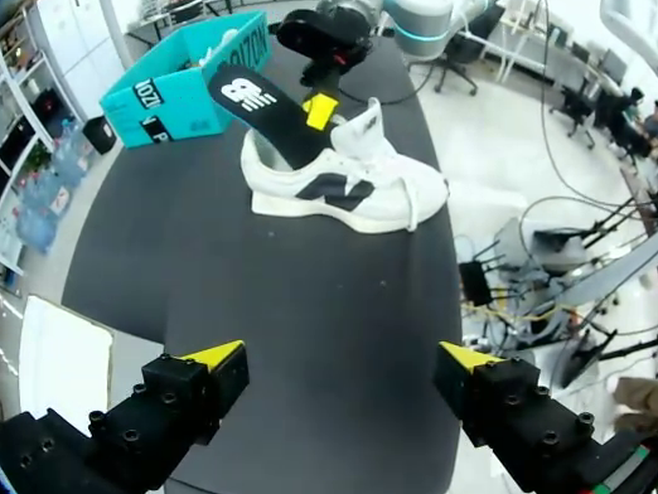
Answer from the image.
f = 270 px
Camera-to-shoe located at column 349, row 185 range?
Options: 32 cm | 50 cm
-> 32 cm
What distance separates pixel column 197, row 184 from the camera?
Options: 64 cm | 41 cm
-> 41 cm
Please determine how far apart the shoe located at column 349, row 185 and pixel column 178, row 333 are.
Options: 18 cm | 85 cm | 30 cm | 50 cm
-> 30 cm
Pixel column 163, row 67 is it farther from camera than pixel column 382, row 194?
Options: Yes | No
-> Yes
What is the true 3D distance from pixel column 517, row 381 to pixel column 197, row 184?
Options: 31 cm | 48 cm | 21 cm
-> 48 cm
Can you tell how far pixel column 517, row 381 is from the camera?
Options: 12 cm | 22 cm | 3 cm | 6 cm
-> 6 cm
